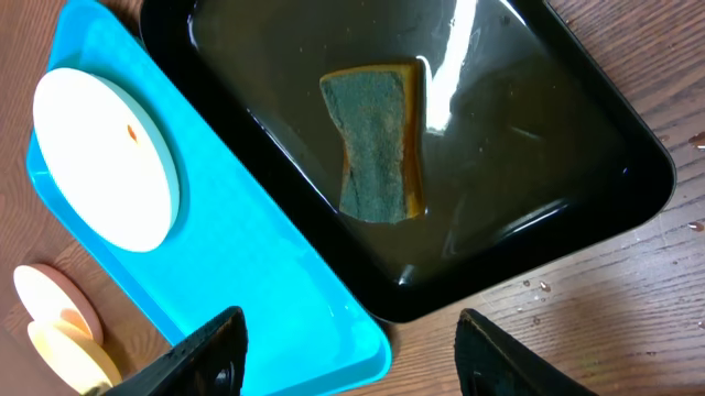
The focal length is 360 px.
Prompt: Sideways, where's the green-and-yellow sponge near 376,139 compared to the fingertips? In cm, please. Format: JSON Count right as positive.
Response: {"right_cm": 1.5}

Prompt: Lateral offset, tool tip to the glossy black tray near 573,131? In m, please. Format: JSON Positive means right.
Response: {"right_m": 0.117}

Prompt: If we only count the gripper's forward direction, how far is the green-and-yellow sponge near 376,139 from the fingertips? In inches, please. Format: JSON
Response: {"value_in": 5.3}

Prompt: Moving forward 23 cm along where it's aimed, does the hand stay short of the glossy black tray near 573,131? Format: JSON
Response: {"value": false}

